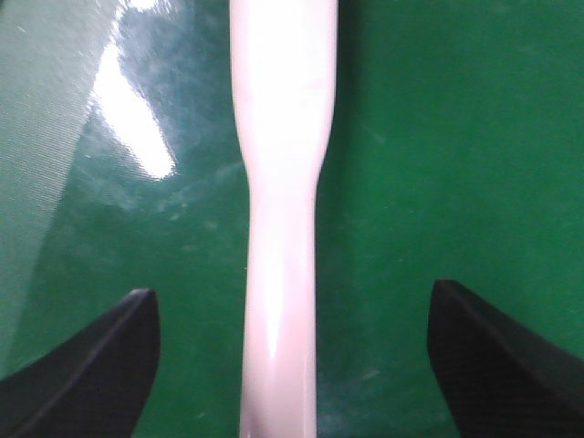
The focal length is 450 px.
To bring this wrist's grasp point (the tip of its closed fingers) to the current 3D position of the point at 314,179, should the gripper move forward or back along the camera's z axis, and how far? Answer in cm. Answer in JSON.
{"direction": "forward", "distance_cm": 4.9}

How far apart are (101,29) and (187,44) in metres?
0.039

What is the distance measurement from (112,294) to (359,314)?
12.2 cm

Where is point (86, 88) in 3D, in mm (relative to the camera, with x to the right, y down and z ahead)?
(-97, -53, 212)

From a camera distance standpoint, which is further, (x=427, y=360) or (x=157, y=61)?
(x=427, y=360)

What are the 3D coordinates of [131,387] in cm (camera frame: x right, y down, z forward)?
(-3.7, 4.2, 10.5)

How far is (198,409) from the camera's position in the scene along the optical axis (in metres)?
0.226

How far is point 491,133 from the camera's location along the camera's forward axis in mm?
230

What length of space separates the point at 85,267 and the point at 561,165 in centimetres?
24.2

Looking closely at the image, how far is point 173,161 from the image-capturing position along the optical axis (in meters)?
0.216

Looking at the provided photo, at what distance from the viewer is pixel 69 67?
21.1cm

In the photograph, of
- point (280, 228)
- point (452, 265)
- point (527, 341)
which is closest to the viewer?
point (527, 341)

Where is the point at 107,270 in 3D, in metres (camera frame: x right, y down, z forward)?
(-0.089, 0.032, 0.218)

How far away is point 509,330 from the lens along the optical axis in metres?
0.092

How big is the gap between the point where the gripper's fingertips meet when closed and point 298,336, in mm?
33

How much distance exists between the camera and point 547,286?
0.237 m

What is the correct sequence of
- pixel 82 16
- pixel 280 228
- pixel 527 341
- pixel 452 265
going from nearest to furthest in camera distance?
pixel 527 341
pixel 280 228
pixel 82 16
pixel 452 265

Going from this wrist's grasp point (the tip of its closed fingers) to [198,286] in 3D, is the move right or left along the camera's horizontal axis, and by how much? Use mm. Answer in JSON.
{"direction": "left", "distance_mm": 47}

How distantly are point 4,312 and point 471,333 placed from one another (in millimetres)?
211

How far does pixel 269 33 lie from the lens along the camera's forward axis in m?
0.163

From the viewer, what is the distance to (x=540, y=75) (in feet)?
0.752

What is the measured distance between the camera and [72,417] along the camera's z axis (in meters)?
0.080

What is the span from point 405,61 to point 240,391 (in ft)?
0.604

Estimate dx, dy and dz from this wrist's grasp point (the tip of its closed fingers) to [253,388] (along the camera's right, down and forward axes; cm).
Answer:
(-1.3, 2.9, 2.4)

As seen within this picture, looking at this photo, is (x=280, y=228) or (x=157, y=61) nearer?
(x=280, y=228)

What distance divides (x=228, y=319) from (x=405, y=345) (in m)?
0.092
